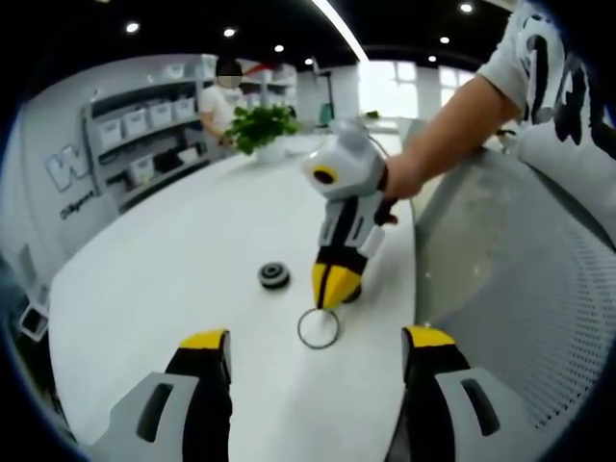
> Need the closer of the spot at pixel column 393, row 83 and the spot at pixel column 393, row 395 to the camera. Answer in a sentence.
That would be the spot at pixel column 393, row 395.
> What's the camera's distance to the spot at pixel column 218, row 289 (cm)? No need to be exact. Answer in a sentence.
I'd say 27 centimetres.
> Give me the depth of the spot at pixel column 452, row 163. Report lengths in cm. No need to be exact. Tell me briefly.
22 centimetres or so.
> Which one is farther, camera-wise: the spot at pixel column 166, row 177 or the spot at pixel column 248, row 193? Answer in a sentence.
The spot at pixel column 166, row 177 lies farther out.
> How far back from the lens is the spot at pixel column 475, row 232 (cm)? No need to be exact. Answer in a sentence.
The spot at pixel column 475, row 232 sits about 21 centimetres away.
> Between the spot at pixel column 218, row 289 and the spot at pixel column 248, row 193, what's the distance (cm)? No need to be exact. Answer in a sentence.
My estimate is 39 centimetres.
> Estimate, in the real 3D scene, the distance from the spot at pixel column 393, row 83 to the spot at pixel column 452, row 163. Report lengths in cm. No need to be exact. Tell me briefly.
Straight line: 465 centimetres.
